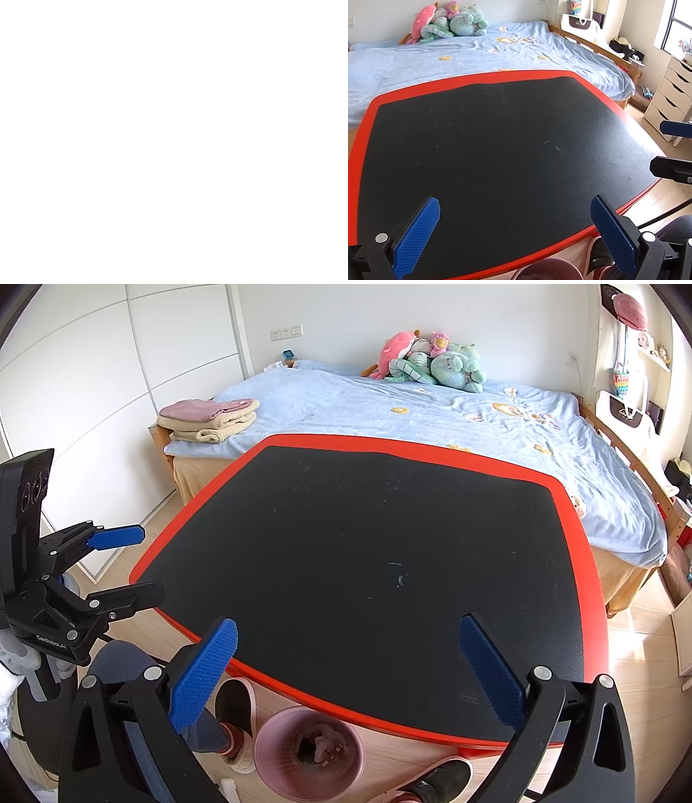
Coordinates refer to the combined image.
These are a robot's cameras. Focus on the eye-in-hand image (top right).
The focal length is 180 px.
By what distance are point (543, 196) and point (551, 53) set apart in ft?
3.252

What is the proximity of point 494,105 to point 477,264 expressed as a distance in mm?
340

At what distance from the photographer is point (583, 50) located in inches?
44.34

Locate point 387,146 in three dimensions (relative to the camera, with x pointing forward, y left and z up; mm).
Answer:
(302, 266, -11)

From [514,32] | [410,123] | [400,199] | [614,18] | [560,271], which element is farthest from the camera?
[614,18]

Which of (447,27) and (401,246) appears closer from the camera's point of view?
(401,246)

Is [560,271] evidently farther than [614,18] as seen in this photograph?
No

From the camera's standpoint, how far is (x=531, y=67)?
0.789 metres

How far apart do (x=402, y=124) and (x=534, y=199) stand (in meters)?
0.323

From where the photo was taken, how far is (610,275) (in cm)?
38.4

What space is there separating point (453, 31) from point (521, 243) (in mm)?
1399

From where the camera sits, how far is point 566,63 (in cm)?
92.0

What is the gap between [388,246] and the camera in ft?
0.179

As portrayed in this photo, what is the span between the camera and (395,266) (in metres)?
0.050

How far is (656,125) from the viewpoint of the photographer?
1.330m

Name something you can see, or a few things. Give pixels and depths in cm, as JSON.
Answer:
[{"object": "desk", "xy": [501, 154], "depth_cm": 32.6}, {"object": "bed", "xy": [465, 65], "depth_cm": 76.0}]

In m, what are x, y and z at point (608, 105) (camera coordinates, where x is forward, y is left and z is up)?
(0.511, -0.270, 0.105)

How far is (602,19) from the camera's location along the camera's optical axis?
156.8 centimetres
